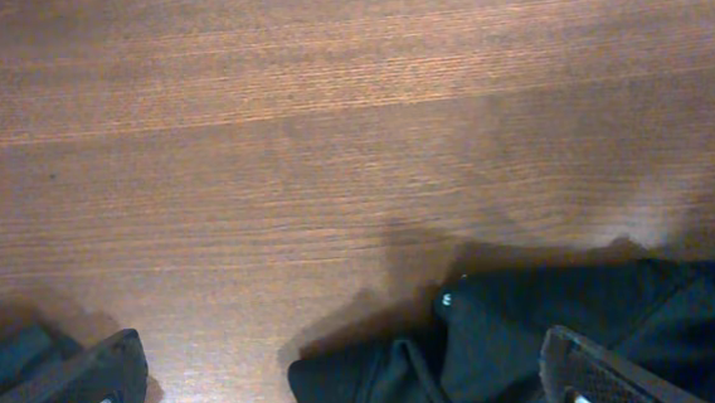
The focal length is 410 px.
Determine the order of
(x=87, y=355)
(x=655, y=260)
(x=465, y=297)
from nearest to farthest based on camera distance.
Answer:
(x=87, y=355) → (x=465, y=297) → (x=655, y=260)

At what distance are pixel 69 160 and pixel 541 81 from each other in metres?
0.342

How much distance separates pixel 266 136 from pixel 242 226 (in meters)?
0.066

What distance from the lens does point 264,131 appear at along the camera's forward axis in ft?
0.948

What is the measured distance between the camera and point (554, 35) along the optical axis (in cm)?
28.6

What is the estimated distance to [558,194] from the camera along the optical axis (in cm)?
28.9

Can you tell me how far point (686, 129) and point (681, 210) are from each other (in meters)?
0.057

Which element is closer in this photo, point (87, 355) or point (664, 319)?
point (87, 355)

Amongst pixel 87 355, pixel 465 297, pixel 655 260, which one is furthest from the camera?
pixel 655 260

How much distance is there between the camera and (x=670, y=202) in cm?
28.8

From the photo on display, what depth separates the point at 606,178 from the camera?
0.946ft

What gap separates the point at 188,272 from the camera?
29.2 centimetres

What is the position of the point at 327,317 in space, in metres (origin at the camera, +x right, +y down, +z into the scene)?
(-0.021, 0.083, 0.292)

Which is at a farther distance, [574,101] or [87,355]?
[574,101]

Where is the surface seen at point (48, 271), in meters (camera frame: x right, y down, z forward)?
(-0.229, 0.052, 0.293)

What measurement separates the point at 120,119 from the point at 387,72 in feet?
0.638

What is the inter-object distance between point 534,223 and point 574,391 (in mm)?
222

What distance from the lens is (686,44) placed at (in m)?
0.286

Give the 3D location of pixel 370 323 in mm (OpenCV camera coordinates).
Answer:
(9, 87, 292)

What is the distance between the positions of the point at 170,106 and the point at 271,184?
3.61 inches

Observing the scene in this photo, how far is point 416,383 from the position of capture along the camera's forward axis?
25.9cm

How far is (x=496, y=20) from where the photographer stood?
286 mm
